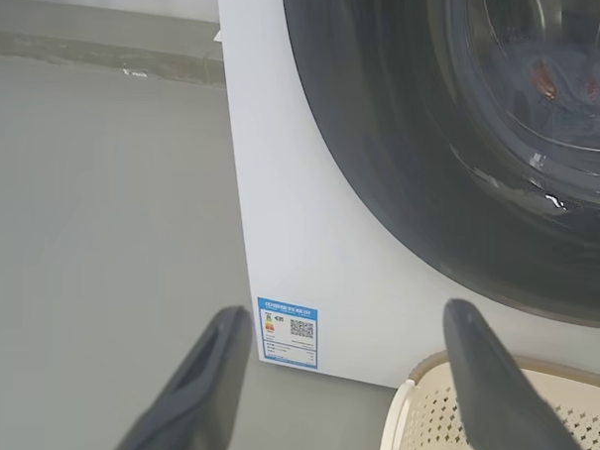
Q1. Of the surface at (282, 378) and the surface at (13, 192), which is a longer way from the camera? Return JSON.
A1. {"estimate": "surface at (13, 192)"}

Q2. Which is farther away in this picture, the surface at (412, 135) or the surface at (270, 301)? Return JSON.
A2. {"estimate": "surface at (270, 301)"}

Q3. How far is the surface at (333, 292) from me, looking through this camera in cm? Return JSON.
A3. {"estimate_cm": 47.7}

Q4. Judge whether the surface at (198, 26) lies more than 70 centimeters away from the camera. Return JSON.
A4. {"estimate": true}

Q5. The surface at (239, 71) — depth in cm? Return JSON.
A5. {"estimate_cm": 36.0}

Q6. If you measured straight from the surface at (282, 378) to the surface at (13, 192) with a ruler, what would you get in cm? Return JSON.
A6. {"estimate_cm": 59.3}

